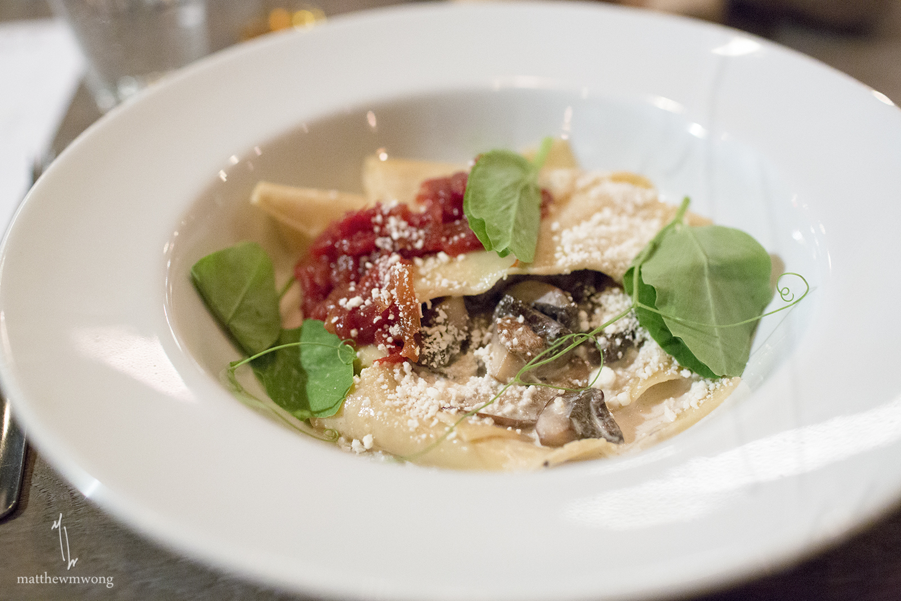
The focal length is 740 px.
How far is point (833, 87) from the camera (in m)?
0.22
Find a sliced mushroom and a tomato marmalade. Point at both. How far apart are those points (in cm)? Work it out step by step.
Sliced mushroom: pixel (526, 343), depth ~ 19.2 cm
Tomato marmalade: pixel (383, 266), depth ~ 20.5 cm
Gap across the image ~ 4.4 cm
Depth gap = 20.5 - 19.2 = 1.3 cm
Straight-line distance = sqrt(gap across the image**2 + depth gap**2) = sqrt(4.4**2 + 1.3**2) = 4.6 cm
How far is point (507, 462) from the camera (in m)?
0.17
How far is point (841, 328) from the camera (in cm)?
16.5
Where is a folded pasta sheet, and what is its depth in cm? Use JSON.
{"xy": [514, 330], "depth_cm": 19.5}
